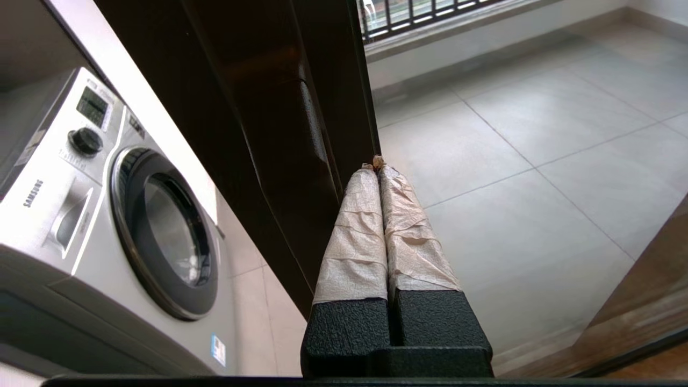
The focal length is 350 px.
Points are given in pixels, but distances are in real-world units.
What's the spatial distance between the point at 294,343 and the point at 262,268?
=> Approx. 31.7 centimetres
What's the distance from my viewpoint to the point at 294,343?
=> Approx. 116.7 centimetres
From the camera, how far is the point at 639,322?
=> Approx. 91.2 centimetres
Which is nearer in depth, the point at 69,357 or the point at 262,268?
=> The point at 69,357
